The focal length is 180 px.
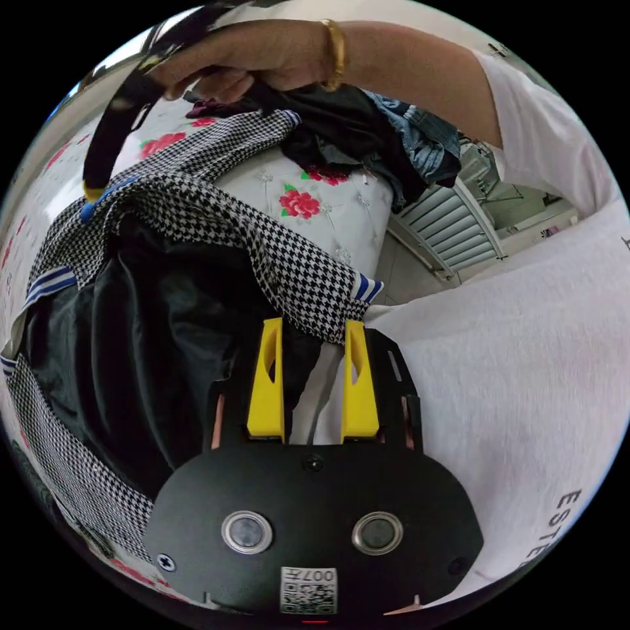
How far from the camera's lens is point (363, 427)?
0.203ft

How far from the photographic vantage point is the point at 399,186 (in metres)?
0.467

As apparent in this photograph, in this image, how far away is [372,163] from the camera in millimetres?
405

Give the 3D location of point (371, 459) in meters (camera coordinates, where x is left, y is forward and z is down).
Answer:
(-0.016, 0.046, 0.044)

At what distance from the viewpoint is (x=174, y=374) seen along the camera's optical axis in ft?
0.566

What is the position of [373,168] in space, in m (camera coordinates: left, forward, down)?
(-0.157, 0.416, -0.440)

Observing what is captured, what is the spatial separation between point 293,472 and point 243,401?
3.7cm

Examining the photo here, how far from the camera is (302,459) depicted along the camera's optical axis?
0.047 metres

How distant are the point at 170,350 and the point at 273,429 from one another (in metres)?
0.200

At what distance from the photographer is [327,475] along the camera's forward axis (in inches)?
1.69

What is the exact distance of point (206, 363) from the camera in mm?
185

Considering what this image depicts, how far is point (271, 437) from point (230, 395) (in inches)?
1.02

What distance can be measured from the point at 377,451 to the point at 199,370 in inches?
8.33

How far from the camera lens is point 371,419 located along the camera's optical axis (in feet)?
0.211

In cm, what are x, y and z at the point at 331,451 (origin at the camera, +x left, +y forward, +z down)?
(-0.4, 4.9, 4.1)

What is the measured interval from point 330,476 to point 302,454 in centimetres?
1.1

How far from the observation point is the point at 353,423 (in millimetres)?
63
